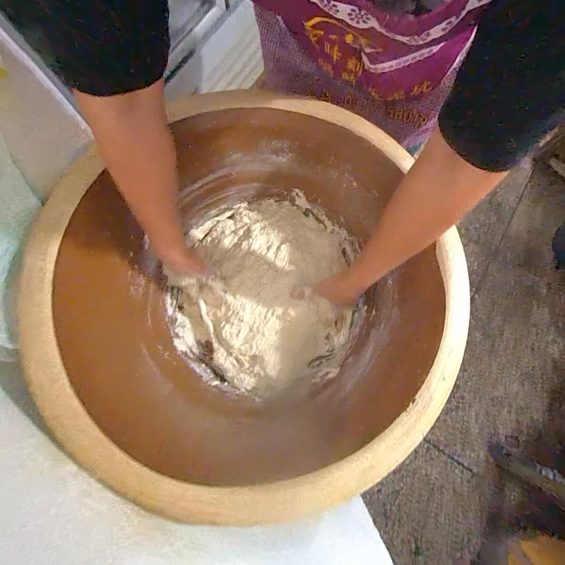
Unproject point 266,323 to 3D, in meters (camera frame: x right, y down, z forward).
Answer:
(-0.028, 0.073, 0.518)

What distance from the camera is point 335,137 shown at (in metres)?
0.440

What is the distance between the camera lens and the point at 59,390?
1.062 feet

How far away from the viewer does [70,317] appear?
36.8 centimetres

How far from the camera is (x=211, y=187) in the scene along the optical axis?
1.744ft

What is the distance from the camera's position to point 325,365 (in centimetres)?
52.6

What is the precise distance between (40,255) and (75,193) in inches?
3.68

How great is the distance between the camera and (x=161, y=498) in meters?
0.304

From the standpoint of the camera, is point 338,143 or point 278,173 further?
point 278,173

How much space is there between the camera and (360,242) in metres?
0.520

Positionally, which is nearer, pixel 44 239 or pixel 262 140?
pixel 44 239

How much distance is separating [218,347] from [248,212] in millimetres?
274

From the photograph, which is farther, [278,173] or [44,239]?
[278,173]

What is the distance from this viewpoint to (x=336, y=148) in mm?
449

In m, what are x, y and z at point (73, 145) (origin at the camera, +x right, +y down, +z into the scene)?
(-0.269, -0.178, 0.369)

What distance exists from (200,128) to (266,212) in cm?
19.3

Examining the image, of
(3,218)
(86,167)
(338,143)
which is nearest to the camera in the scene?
(3,218)

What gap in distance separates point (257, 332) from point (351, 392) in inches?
7.60

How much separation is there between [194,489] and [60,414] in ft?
0.541

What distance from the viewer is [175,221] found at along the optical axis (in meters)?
0.405

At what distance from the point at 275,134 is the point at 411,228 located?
278 millimetres

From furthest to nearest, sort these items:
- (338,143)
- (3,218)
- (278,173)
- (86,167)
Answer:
(278,173) → (338,143) → (86,167) → (3,218)

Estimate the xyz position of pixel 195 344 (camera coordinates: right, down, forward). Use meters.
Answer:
(-0.168, 0.119, 0.559)
